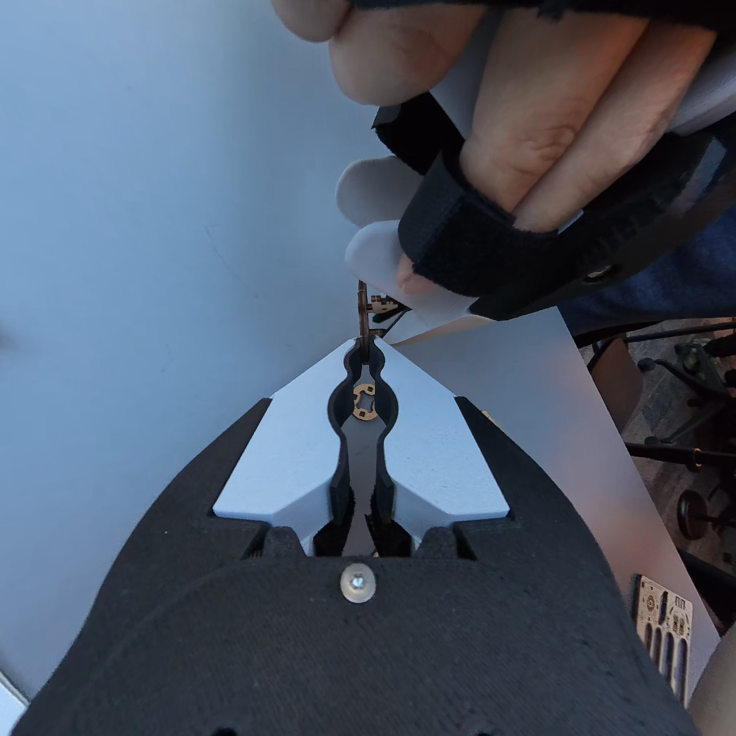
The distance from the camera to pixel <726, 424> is 69.5 inches.
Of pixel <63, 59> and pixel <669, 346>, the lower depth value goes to pixel <63, 59>.
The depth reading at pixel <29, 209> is 5.2 inches.
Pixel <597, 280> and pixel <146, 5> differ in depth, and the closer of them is pixel <597, 280>.
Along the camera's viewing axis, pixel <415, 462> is 3.0 inches out.
